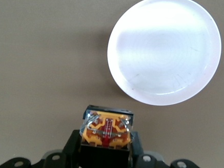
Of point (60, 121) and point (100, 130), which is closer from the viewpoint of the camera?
point (100, 130)

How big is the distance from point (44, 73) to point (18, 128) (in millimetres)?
138

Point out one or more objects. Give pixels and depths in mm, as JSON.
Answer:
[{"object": "pink plate", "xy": [164, 49], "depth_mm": 333}]

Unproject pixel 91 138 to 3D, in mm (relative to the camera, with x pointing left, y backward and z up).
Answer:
(15, -144, -38)

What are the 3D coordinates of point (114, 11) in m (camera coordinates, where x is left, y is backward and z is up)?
(-0.003, -0.318, 0.118)

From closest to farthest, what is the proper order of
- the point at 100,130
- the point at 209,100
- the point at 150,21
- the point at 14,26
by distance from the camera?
the point at 100,130
the point at 150,21
the point at 14,26
the point at 209,100

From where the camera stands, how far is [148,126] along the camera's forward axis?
39.5 centimetres

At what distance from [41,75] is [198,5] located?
0.959 ft

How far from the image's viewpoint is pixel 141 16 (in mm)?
311

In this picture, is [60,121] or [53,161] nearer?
[53,161]

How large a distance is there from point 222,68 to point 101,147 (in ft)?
0.96

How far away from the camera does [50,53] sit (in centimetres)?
35.3

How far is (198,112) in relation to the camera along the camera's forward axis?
14.81 inches

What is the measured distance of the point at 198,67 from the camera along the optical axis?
338 millimetres

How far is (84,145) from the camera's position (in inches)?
5.58

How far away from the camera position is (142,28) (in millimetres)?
321

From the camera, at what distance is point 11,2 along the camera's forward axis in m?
0.32

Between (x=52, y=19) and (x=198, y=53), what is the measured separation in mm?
255
